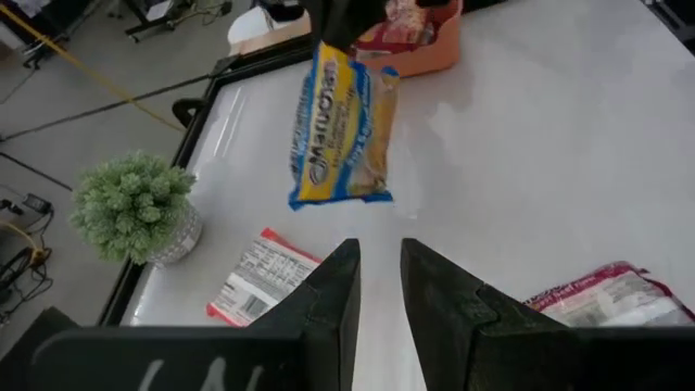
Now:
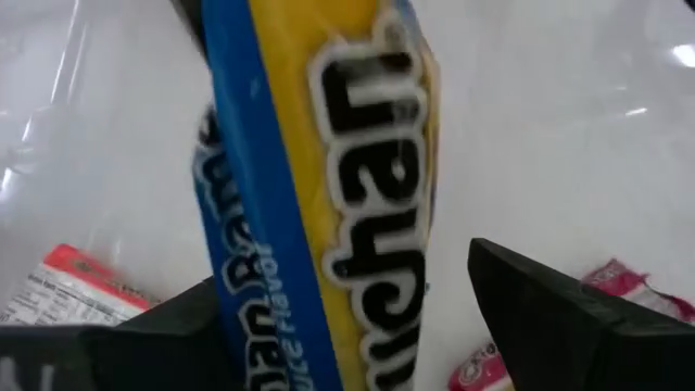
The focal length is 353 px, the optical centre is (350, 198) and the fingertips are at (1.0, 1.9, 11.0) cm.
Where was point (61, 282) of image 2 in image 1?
[270, 245]
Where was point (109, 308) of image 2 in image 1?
[295, 259]
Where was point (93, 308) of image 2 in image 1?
[287, 259]
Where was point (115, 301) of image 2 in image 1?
[296, 255]
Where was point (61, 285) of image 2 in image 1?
[270, 246]
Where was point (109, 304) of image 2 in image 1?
[294, 257]
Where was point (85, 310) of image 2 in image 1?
[283, 259]
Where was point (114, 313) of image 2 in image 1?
[298, 262]
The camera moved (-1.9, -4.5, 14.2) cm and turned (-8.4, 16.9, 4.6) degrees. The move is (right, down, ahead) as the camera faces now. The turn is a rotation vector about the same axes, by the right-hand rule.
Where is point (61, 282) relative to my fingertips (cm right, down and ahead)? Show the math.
Match in image 1: (270, 245)
Lens distortion: small
Without the rotation = (270, 245) rotated by (8.4, -16.9, -4.6) degrees = (153, 207)
Disparity in x = 153 - 61 = 92 px
Pixels from centre = 153 - 350 = -197 px
Depth = (focal length × move right - pixels from centre × move ahead) / disparity = (353 × (-1.9) - (-197) × 14.2) / 92 = (-670.7 - (-2797.4)) / 92 = 2126.7 / 92 = 23.1 cm
Right of the camera ≈ -19.2 cm
Down from the camera ≈ 5.6 cm
Offset = (right, down, depth) - fingertips = (-19.2, 5.6, 23.1) - (1.0, 1.9, 11.0) = (-20.2, 3.7, 12.1) cm
Between the fingers? no
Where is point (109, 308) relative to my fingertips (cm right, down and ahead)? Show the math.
Match in image 1: (295, 259)
Lens distortion: small
Without the rotation = (295, 259) rotated by (8.4, -16.9, -4.6) degrees = (185, 218)
Disparity in y = 218 - 308 = -90 px
Pixels from centre = 218 - 198 = 20 px
Depth = (focal length × move down - pixels from centre × move ahead) / disparity = (353 × (-4.5) - 20 × 14.2) / (-90) = (-1588.5 - 284) / (-90) = -1872.5 / (-90) = 20.8 cm
Right of the camera ≈ -14.4 cm
Down from the camera ≈ 6.6 cm
Offset = (right, down, depth) - fingertips = (-14.4, 6.6, 20.8) - (1.0, 1.9, 11.0) = (-15.4, 4.7, 9.8) cm
Between the fingers? no
